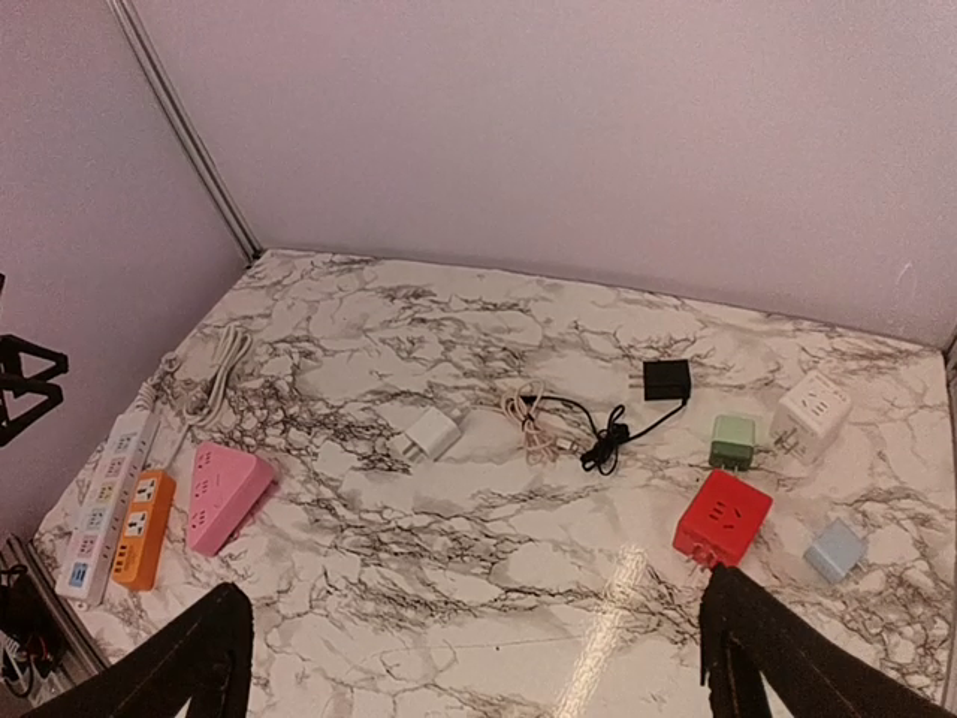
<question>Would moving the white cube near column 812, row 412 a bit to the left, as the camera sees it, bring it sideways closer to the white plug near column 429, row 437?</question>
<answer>yes</answer>
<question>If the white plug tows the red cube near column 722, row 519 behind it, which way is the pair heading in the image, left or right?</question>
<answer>left</answer>
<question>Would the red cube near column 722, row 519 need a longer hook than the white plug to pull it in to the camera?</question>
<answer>no</answer>
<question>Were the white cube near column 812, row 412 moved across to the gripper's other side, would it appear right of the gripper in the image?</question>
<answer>no</answer>
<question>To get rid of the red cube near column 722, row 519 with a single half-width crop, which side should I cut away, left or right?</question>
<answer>right</answer>
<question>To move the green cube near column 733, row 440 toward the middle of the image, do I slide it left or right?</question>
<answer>left</answer>
